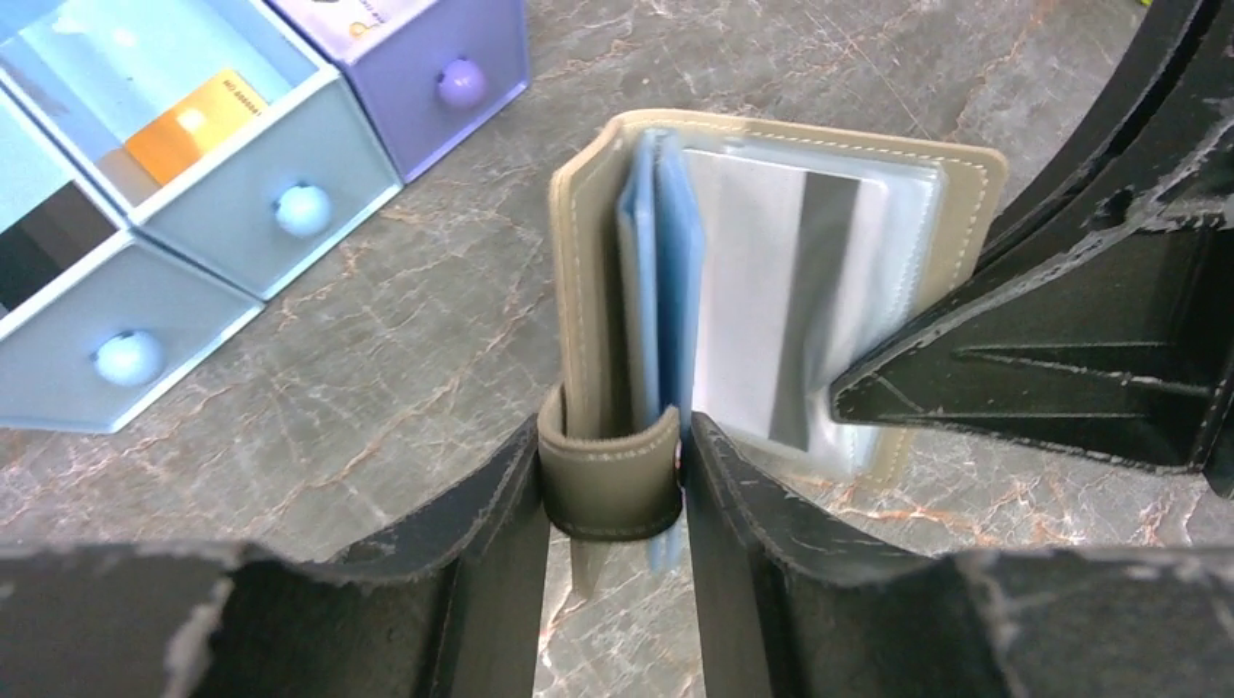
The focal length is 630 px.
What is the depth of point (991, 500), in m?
0.254
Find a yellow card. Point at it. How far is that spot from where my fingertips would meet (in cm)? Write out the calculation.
Where the fingertips would meet: pixel (618, 429), depth ≈ 14.9 cm
Yellow card: pixel (224, 102), depth ≈ 26.2 cm
Ahead = object depth − fingertip depth = 26.2 − 14.9 = 11.3 cm
Right of the fingertips ≈ -16.7 cm
Down from the fingertips ≈ -12.3 cm
Total distance = √(ahead² + right² + down²) = √(11.3² + (-16.7)² + (-12.3)²) = 23.6 cm
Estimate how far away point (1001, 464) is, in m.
0.258
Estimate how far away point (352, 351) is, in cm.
25.1
